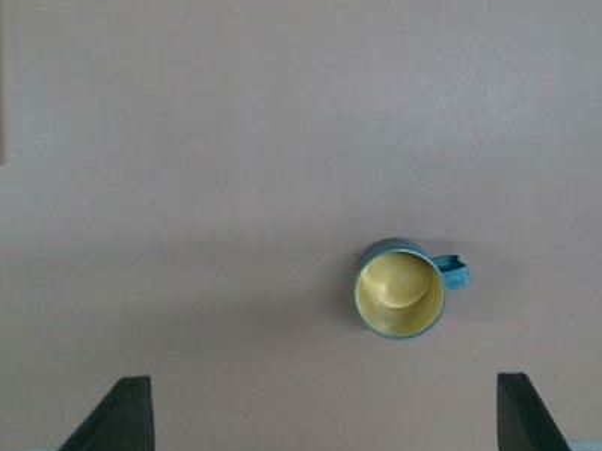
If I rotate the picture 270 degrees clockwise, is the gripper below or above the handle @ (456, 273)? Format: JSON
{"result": "below"}
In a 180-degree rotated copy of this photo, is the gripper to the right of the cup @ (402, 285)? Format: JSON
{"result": "yes"}
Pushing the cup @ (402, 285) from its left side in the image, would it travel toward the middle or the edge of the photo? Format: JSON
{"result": "the edge"}
